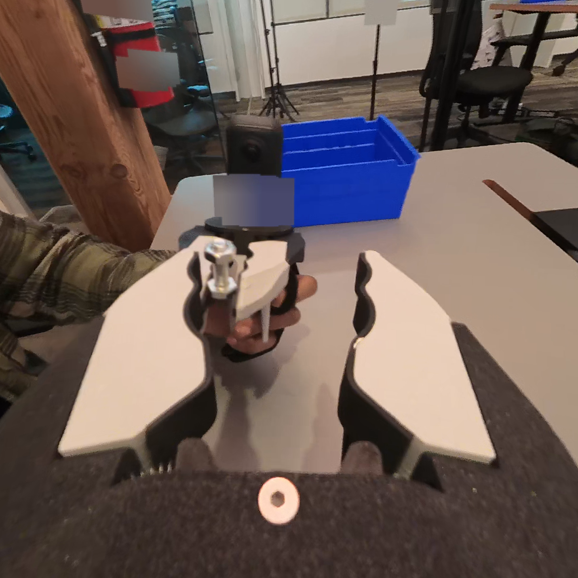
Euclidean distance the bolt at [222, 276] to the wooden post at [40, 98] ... 71.9 centimeters
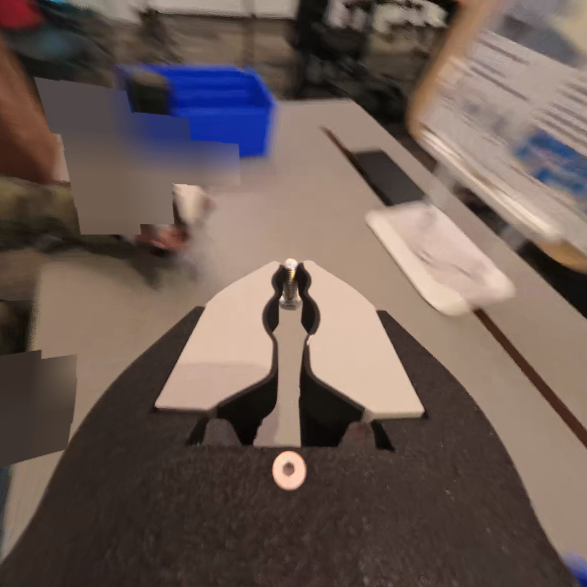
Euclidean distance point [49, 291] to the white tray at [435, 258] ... 58.0 centimeters
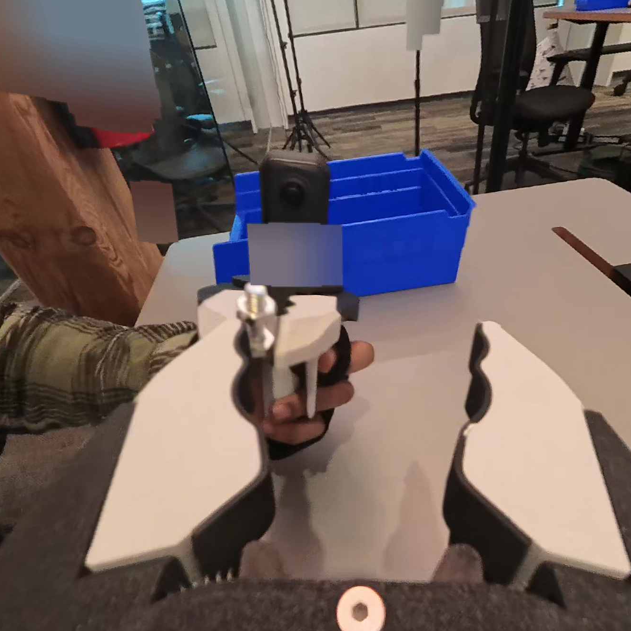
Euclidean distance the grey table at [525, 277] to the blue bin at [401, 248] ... 16.9 centimeters
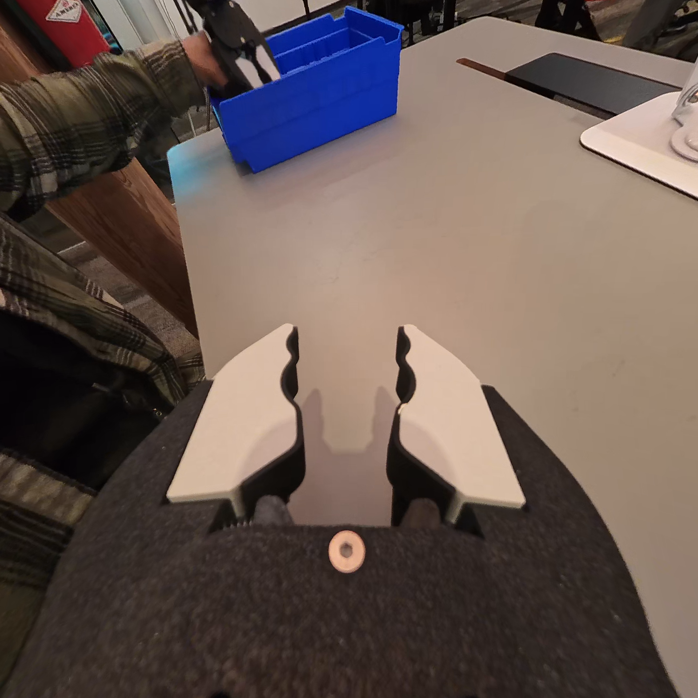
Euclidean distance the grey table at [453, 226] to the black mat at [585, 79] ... 37.0 centimeters
